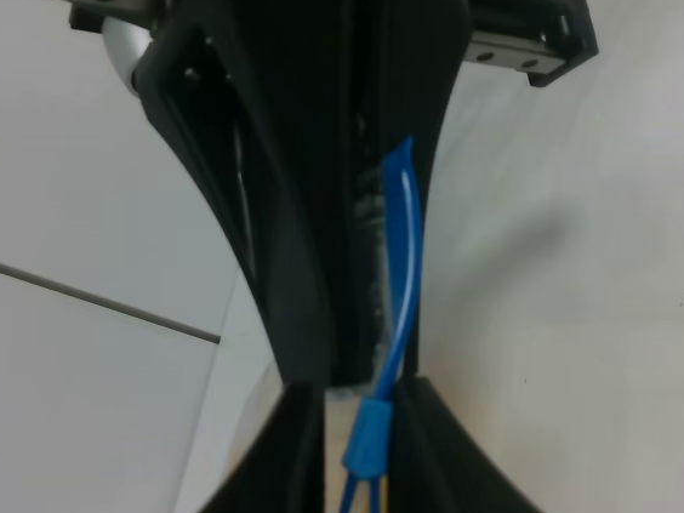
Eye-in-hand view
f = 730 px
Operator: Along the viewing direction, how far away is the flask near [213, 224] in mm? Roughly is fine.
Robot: Not found
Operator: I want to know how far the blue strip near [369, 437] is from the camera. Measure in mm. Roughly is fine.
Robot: 107
